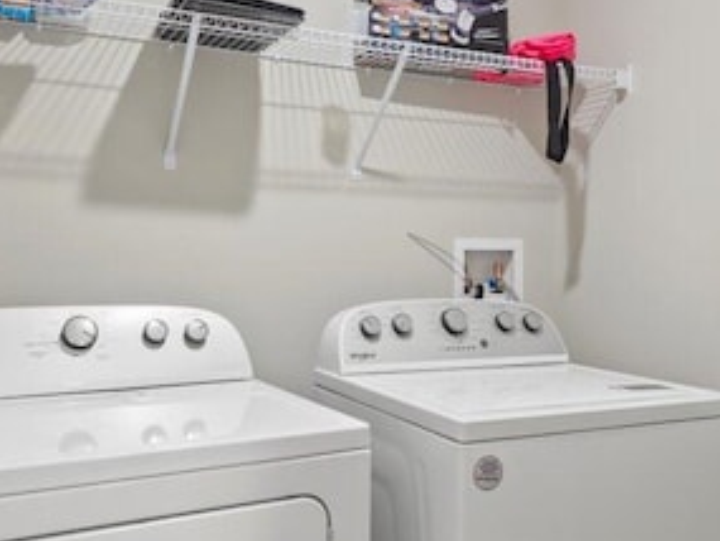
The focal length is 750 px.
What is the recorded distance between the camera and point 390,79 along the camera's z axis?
2.15 meters

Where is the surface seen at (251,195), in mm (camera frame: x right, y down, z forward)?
(-292, -200, 2040)

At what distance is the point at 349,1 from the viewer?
216 centimetres

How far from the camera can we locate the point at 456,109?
2.33 m

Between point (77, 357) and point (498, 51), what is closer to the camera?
point (77, 357)

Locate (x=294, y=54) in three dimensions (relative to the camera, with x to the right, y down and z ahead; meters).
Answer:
(-0.18, -0.59, 2.07)

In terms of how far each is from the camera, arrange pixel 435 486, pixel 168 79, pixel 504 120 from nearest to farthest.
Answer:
1. pixel 435 486
2. pixel 168 79
3. pixel 504 120

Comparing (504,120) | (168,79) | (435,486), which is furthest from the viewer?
(504,120)

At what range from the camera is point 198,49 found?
6.46ft

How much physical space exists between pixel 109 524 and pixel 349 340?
0.88 meters

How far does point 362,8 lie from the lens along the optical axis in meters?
2.04

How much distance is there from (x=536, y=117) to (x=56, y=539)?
1.91 m

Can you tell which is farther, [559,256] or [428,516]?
[559,256]

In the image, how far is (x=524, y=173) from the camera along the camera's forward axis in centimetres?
242

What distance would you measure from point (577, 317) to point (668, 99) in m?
0.71

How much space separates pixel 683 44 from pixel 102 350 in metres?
1.68

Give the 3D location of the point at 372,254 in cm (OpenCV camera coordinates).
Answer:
(4, -5, 219)

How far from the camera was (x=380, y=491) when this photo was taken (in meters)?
1.52

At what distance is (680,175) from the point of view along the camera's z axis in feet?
6.71

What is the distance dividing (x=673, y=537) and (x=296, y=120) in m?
1.38

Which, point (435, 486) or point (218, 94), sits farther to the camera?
point (218, 94)

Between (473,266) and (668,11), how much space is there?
2.93ft

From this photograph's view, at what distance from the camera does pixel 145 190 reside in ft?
6.31
